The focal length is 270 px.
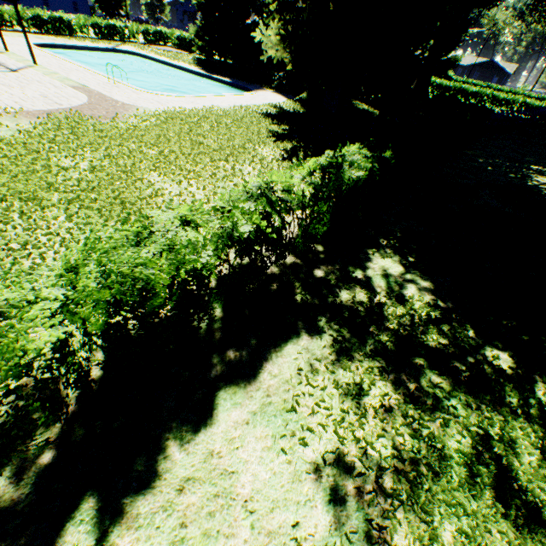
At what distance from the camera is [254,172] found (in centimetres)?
997

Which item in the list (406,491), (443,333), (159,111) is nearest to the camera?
(406,491)

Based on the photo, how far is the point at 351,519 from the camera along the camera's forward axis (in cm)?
281

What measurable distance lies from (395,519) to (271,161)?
10840 millimetres

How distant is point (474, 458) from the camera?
10.6ft

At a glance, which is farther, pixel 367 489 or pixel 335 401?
pixel 335 401

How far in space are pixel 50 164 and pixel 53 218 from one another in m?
3.17

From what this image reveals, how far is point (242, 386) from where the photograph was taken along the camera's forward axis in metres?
3.91

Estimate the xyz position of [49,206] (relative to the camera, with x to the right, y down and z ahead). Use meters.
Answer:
(-5.34, -1.60, 6.54)

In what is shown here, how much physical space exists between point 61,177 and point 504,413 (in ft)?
35.8

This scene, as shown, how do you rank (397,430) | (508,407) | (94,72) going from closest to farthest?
(397,430)
(508,407)
(94,72)

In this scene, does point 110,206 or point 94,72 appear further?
point 94,72

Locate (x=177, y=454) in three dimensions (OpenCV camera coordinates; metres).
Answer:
(-1.11, 2.11, 3.17)

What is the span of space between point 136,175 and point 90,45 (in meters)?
32.4

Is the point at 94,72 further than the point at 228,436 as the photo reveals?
Yes

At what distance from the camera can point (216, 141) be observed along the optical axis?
11930 mm

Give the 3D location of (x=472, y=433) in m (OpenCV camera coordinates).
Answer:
(2.49, 2.01, 3.41)

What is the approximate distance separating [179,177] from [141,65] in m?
31.6

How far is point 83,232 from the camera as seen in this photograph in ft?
19.7

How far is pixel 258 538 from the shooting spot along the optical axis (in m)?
2.68

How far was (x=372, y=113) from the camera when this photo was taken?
22.4 meters

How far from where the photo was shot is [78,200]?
688 centimetres

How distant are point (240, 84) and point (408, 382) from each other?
27.6 m
